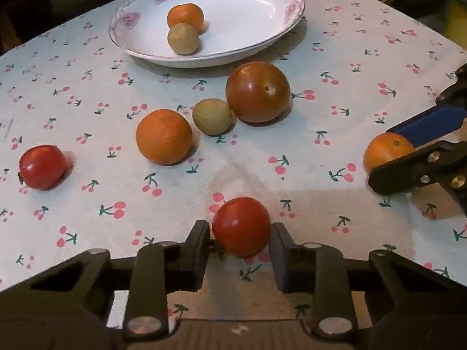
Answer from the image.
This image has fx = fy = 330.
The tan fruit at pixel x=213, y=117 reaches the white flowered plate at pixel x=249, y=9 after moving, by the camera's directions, 1.1 inches to the right, 5.0 inches up and 4.2 inches forward.
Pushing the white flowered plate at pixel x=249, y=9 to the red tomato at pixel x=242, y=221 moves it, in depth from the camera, closer
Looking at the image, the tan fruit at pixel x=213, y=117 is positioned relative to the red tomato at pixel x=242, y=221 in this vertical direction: up.
